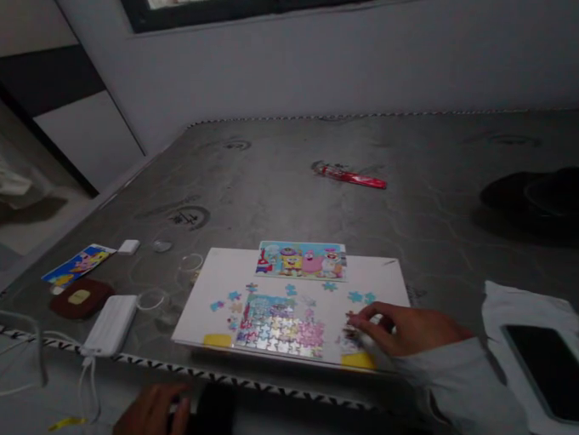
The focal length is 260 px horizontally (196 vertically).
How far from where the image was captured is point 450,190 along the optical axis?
85.1cm

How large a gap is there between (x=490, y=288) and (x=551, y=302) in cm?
9.0

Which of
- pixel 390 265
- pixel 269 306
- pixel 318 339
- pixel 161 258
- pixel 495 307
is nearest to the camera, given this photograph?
pixel 318 339

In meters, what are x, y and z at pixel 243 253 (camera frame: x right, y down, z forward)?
(-0.091, 0.092, 0.496)

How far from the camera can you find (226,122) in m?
1.396

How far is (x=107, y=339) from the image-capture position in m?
0.453

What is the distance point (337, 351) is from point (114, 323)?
43.7 centimetres

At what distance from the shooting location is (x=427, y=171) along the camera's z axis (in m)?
0.936

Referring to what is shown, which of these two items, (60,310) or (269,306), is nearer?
(269,306)

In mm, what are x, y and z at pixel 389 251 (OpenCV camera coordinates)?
(227, 106, 660)

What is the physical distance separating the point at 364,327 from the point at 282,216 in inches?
19.59

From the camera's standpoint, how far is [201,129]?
1364 mm

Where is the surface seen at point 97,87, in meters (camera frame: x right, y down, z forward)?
(-1.009, -0.900, 1.275)

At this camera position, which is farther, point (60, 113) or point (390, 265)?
point (60, 113)

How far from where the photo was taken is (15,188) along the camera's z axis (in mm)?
1013

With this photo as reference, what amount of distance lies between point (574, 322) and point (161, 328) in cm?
74.7

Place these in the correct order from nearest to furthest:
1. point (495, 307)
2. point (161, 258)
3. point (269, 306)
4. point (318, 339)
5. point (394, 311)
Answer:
point (394, 311) → point (318, 339) → point (269, 306) → point (495, 307) → point (161, 258)

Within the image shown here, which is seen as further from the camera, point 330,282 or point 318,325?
point 330,282

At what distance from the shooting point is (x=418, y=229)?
2.371 ft

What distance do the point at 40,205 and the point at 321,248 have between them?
1604mm

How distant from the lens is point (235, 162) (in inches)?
41.22

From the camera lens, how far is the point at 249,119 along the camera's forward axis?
1397 millimetres

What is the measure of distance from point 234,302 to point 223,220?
399 millimetres
